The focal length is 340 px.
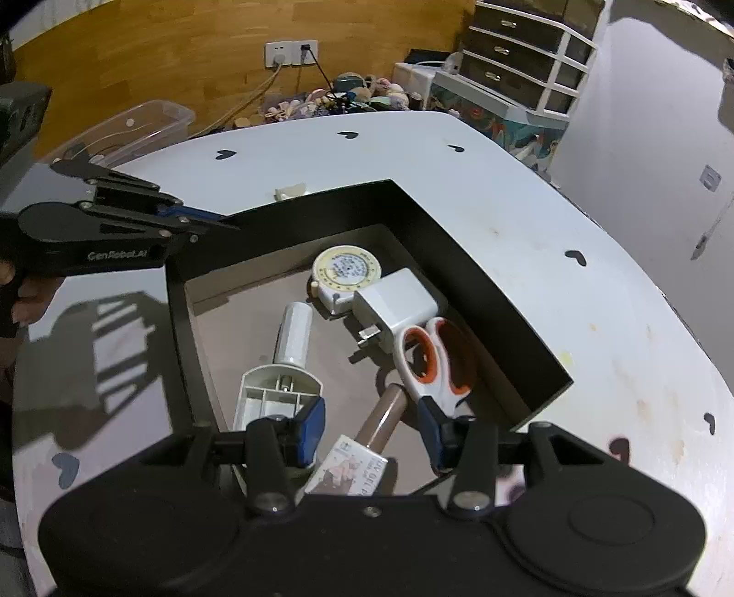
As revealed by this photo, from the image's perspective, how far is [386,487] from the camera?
0.180 m

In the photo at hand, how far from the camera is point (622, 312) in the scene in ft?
0.971

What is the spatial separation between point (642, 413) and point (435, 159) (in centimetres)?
39.7

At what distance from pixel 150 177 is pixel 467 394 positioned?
1.449 feet

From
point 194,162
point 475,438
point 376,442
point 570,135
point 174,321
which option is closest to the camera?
point 475,438

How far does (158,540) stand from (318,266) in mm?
230

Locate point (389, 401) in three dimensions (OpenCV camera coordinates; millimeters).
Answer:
(9, 48, 198)

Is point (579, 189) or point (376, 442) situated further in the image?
point (579, 189)

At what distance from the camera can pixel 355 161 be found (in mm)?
400

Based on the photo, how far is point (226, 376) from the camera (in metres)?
0.210

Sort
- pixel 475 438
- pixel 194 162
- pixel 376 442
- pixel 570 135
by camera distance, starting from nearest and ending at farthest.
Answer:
pixel 475 438 → pixel 376 442 → pixel 194 162 → pixel 570 135

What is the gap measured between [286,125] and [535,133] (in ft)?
2.387

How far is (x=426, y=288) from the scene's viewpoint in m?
0.238

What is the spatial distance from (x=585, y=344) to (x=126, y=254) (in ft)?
1.120

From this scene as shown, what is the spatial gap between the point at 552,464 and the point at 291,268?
0.793 ft

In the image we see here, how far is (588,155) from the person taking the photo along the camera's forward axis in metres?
0.807

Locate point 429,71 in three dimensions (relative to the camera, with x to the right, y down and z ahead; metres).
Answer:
(0.179, -0.807, 0.890)

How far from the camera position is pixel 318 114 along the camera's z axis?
0.815m

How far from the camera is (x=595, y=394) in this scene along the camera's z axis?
23.4cm

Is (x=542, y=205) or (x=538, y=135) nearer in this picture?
(x=542, y=205)

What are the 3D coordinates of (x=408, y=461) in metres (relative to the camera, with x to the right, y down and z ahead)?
(0.020, 0.084, 0.191)

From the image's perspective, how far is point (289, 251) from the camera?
0.839 feet
